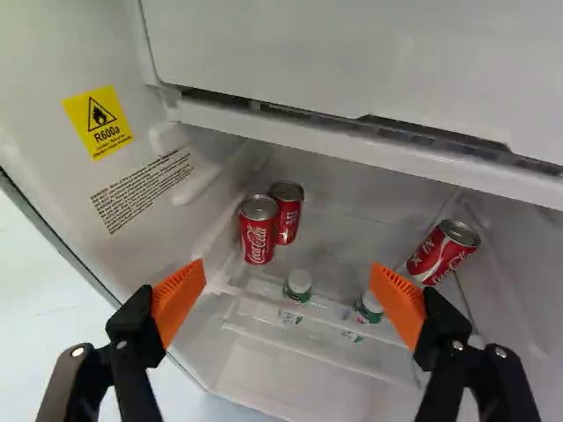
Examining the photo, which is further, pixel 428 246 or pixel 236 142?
pixel 428 246

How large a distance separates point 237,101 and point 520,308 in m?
0.38

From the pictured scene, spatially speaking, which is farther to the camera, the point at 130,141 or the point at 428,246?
the point at 428,246

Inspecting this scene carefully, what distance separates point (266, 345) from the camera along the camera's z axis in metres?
0.58

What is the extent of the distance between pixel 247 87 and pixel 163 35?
0.168 ft

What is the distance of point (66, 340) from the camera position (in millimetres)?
539

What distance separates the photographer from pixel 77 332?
0.56 meters

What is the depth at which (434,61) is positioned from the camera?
0.09m

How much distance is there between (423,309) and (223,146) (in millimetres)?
242

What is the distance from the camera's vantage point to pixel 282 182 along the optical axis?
343 mm

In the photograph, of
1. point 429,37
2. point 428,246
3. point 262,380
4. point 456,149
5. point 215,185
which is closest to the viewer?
point 429,37

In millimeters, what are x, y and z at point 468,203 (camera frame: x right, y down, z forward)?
(323, -30, 375)

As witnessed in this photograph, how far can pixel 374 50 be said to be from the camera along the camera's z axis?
95mm

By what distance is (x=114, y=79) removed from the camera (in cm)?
11.4

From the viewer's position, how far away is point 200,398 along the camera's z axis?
503mm

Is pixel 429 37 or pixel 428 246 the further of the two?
pixel 428 246

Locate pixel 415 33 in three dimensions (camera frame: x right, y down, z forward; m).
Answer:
(0.054, -0.080, 0.088)

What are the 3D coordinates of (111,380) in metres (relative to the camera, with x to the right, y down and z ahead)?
(-0.091, 0.082, 0.103)

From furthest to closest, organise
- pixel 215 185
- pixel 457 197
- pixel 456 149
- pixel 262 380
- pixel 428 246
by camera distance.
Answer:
pixel 262 380 → pixel 457 197 → pixel 428 246 → pixel 215 185 → pixel 456 149

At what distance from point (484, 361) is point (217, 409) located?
0.61 metres

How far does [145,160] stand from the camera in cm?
14.9

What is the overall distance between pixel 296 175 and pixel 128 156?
1.171 ft

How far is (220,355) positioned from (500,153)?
0.57 metres
